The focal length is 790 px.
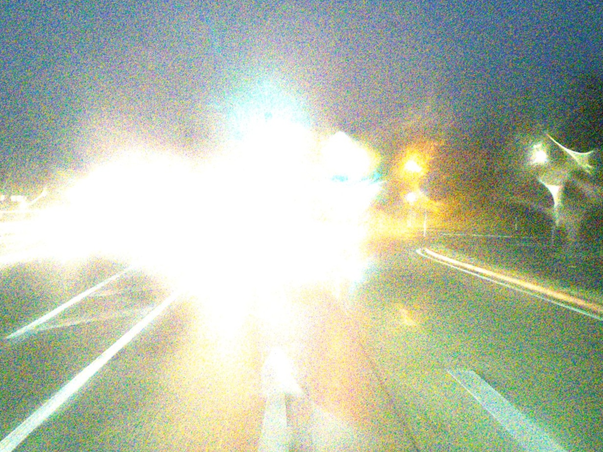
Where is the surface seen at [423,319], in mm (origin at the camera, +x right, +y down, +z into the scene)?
(1676, 1212, 10919)

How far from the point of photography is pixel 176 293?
541 inches

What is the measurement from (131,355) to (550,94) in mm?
29612

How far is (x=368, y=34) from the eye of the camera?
4277cm

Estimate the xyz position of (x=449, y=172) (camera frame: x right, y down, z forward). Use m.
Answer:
(11.70, -4.03, 62.69)

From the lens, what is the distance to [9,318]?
10.2 meters

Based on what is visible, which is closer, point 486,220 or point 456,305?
point 456,305

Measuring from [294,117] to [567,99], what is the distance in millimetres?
15330

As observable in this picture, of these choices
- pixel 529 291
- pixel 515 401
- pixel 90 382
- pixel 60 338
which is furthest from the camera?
pixel 529 291

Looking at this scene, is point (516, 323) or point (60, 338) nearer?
point (60, 338)

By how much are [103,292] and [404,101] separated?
105ft

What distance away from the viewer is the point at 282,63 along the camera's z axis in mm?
43141

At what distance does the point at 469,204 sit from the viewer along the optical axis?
221ft

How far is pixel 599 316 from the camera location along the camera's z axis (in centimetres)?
1178

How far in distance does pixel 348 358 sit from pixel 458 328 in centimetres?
249

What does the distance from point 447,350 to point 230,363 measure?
2.37m

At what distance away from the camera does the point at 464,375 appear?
738cm

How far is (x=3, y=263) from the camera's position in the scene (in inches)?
744

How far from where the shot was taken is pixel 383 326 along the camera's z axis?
10320 millimetres

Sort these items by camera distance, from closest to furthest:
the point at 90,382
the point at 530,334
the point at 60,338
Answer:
1. the point at 90,382
2. the point at 60,338
3. the point at 530,334

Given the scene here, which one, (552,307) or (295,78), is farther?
(295,78)

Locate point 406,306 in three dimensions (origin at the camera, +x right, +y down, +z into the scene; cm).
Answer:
(163, 120, 1240)

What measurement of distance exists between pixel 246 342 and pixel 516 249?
27665 mm
